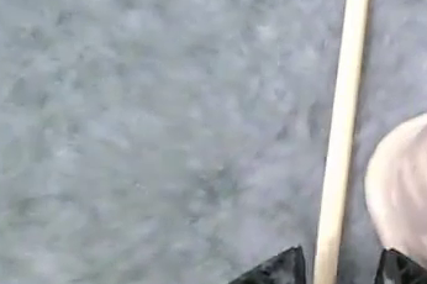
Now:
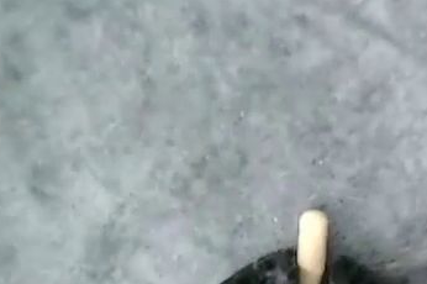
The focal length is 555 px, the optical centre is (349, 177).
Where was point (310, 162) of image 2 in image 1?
out of view
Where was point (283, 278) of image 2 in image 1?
on the gripper
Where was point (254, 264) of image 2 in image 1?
on the gripper
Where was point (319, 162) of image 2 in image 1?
out of view
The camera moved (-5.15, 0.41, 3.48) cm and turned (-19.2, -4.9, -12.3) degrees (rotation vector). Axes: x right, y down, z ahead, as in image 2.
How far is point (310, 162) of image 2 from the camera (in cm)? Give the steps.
Same point in image 1: out of view, so can't triangulate
Depth by eye ≈ 11.3 cm
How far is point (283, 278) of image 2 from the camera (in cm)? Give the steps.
Same point in image 1: it moves with the camera, so can't triangulate
Depth by eye ≈ 10.8 cm
